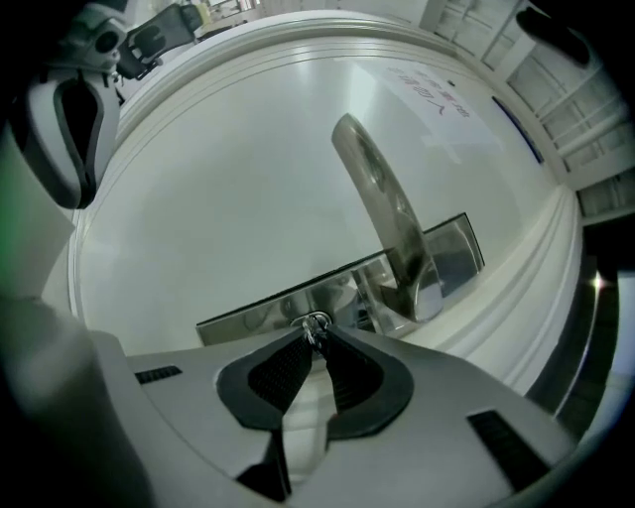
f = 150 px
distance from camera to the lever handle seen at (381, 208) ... 0.076 m
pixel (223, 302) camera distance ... 0.135 m
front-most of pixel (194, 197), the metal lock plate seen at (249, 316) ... the metal lock plate seen at (249, 316)
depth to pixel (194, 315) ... 0.134 m
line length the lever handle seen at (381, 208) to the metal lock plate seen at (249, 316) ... 0.136 m
